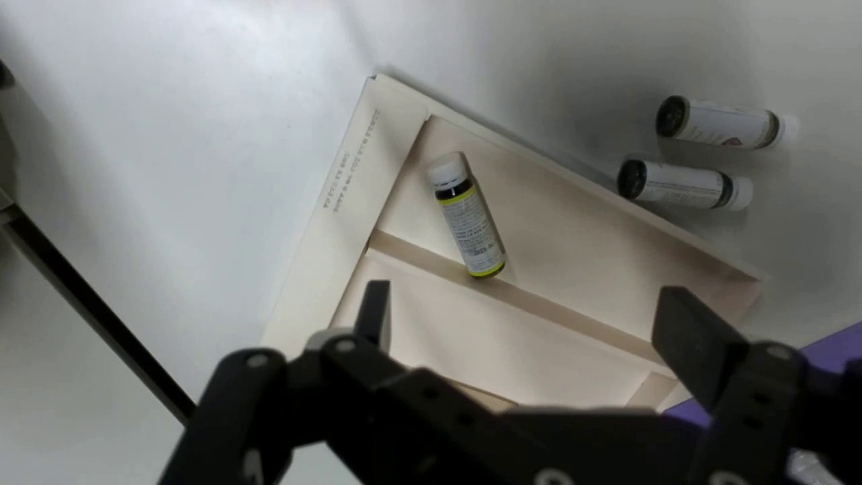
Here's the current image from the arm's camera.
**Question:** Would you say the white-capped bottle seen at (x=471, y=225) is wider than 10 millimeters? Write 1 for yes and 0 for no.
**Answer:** 1

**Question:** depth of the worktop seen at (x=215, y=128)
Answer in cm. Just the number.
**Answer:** 28.3

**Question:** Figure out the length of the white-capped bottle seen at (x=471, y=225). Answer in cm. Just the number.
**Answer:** 8.1

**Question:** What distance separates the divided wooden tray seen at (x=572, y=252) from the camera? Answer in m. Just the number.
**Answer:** 0.330

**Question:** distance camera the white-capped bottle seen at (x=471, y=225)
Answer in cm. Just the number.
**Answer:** 29.2

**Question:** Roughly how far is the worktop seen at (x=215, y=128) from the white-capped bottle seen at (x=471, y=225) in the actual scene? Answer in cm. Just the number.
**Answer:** 15.8

